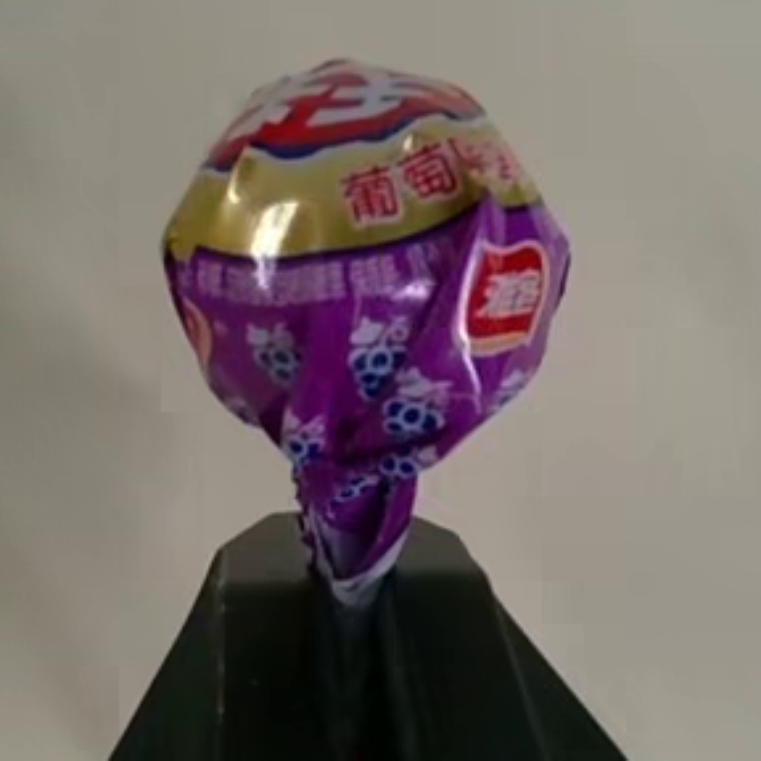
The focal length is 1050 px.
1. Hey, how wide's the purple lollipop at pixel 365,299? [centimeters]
2.7
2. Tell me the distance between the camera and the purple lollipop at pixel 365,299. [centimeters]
7.0
